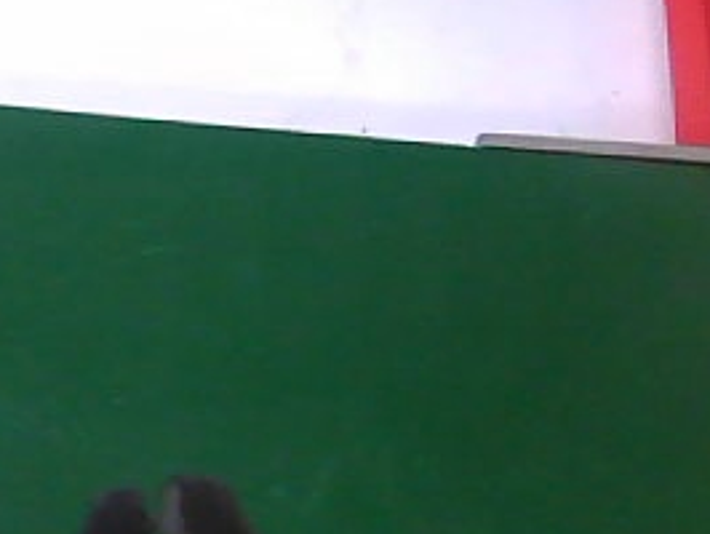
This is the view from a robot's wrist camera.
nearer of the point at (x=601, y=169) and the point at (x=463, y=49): the point at (x=601, y=169)
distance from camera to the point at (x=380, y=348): 33.6 centimeters
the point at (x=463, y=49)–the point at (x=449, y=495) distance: 21.3 centimeters
